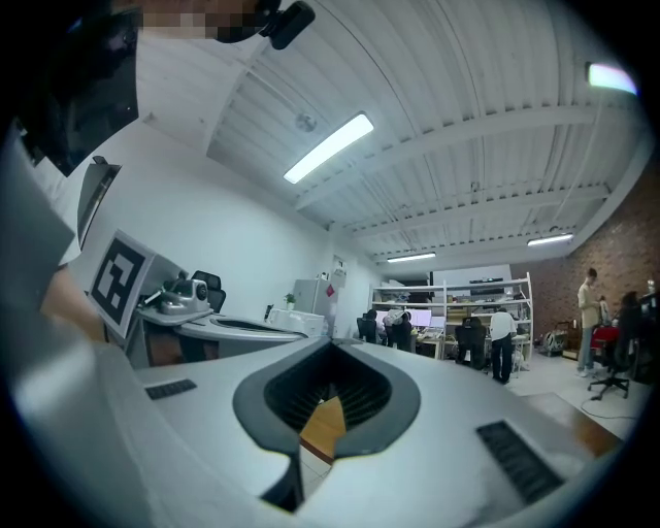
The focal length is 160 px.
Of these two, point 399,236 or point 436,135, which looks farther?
point 399,236

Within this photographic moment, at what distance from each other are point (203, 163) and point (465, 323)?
4.369 meters

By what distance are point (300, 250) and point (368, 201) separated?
143.9 cm

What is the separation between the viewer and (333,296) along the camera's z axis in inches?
91.68

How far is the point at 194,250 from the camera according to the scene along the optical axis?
1525 mm

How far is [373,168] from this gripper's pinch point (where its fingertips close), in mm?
1943

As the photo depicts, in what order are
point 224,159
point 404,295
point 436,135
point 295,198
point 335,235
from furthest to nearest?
point 404,295 → point 335,235 → point 295,198 → point 224,159 → point 436,135

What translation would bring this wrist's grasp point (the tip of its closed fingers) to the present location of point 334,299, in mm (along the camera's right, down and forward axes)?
(78, 529, 2235)

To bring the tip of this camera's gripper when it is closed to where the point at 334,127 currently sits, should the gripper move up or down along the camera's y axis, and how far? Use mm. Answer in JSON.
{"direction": "up", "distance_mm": 1493}

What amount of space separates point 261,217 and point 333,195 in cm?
121.9

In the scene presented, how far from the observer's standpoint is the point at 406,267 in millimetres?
4250

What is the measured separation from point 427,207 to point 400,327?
2.006 meters

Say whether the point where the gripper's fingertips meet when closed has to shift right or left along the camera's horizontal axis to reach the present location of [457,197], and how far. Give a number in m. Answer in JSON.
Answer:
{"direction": "right", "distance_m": 1.966}

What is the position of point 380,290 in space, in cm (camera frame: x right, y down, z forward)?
(141.0, 81.0, 423.7)

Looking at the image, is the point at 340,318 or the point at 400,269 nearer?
the point at 340,318

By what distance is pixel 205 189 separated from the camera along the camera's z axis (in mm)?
1646

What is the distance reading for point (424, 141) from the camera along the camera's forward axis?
1.205 meters

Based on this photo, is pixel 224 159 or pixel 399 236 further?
pixel 399 236

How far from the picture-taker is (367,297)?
4050mm

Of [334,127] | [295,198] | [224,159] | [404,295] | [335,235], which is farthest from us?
[404,295]

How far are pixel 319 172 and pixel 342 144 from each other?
0.911 metres

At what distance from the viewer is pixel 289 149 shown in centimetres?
168.4

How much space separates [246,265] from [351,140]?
191.9 centimetres

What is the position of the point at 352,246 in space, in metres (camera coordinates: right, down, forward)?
(0.502, -0.333, 3.493)

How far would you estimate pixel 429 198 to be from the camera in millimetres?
2110

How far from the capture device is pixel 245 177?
2081mm

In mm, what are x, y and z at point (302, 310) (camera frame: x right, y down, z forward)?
(-388, 700, 2132)
